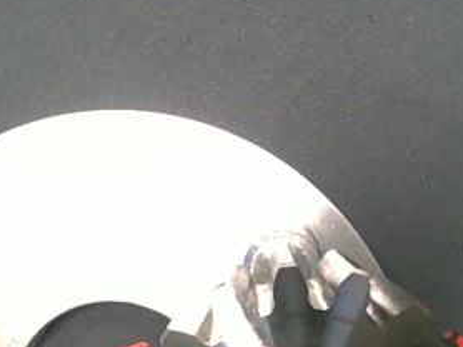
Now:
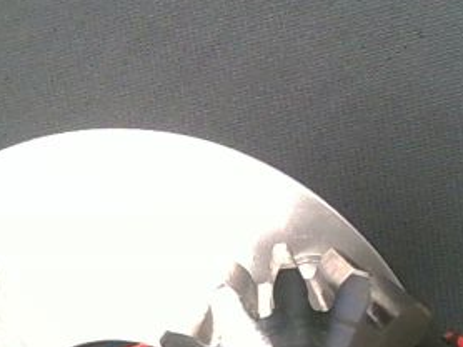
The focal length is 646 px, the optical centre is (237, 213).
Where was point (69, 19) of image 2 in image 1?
[60, 17]
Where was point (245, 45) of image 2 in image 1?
[218, 35]
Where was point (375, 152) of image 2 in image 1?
[336, 125]
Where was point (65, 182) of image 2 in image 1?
[61, 160]
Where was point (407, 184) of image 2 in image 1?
[365, 152]
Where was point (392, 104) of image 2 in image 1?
[349, 81]
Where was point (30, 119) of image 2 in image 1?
[28, 107]
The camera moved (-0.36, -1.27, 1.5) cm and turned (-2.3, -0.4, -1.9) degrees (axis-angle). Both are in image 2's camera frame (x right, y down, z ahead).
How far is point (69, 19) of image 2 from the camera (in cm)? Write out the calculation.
In image 1: (60, 17)
Lens distortion: small
Without the rotation = (60, 17) rotated by (2.3, 0.4, 1.9) degrees = (70, -17)
Shift in y = -17 - 19 = -36 px
Pixels from centre = -17 - 213 = -230 px
Depth = (focal length * move down - pixels from centre * move ahead) / shift = (646 * (-1.27) - (-230) * 1.5) / (-36) = (-820.42 - (-345)) / (-36) = -475.42 / (-36) = 13.2 cm
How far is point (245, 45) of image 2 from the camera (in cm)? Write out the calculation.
In image 1: (218, 35)
Lens distortion: small
Without the rotation = (218, 35) rotated by (2.3, 0.4, 1.9) degrees = (229, 6)
Shift in y = 6 - 45 = -39 px
Pixels from centre = 6 - 213 = -207 px
Depth = (focal length * move down - pixels from centre * move ahead) / shift = (646 * (-1.27) - (-207) * 1.5) / (-39) = (-820.42 - (-310.5)) / (-39) = -509.92 / (-39) = 13.1 cm
